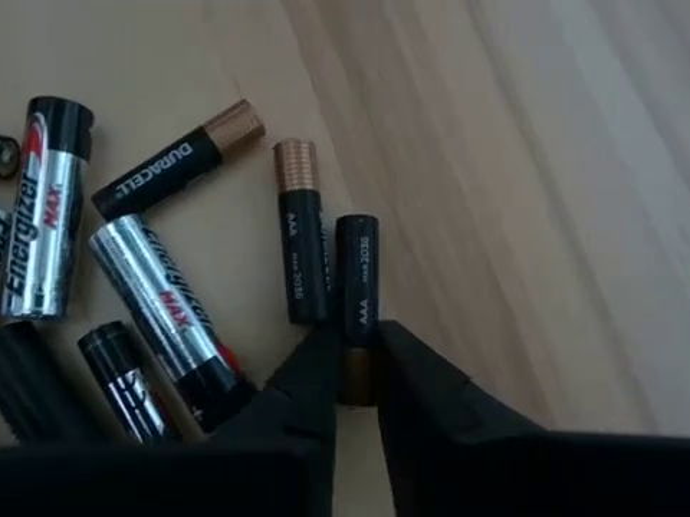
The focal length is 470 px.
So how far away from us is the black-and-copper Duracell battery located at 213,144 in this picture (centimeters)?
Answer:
10.8 cm
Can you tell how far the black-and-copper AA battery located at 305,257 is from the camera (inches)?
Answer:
4.1 in
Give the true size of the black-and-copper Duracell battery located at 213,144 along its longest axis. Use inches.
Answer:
1.6 in
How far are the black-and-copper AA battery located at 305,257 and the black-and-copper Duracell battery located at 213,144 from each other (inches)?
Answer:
1.3 in
